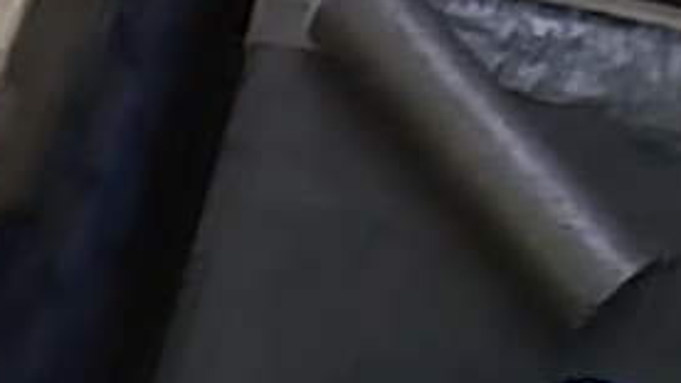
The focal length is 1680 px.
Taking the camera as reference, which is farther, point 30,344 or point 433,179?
point 30,344

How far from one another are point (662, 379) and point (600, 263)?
3.3 centimetres

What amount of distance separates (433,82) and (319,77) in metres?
0.04

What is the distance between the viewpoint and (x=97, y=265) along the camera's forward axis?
3.182 feet

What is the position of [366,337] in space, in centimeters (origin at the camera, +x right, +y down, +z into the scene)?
(0.6, 3.2, 37.0)

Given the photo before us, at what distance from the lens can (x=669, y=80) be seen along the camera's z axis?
402mm

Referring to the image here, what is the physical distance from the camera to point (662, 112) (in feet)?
1.30

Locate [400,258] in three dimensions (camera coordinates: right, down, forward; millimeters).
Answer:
(13, 15, 378)

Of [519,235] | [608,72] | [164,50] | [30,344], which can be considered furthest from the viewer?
[164,50]

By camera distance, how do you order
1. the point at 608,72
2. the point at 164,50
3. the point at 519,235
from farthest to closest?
the point at 164,50, the point at 608,72, the point at 519,235

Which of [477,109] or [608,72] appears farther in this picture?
[608,72]

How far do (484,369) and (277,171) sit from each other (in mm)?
66

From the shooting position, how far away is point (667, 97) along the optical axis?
0.40m

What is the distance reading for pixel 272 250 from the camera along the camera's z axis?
1.232 feet

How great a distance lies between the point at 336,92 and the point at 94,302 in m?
0.61

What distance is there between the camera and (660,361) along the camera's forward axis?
36.8cm

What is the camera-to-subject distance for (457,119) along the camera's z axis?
0.36m

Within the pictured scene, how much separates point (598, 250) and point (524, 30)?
0.07 meters

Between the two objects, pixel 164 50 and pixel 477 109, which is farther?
pixel 164 50

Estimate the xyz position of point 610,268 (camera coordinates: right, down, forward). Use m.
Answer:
(0.056, 0.016, 0.351)

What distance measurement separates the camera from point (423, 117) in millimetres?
369

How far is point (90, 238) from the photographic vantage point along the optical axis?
3.107 ft

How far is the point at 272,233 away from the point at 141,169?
67.7 centimetres
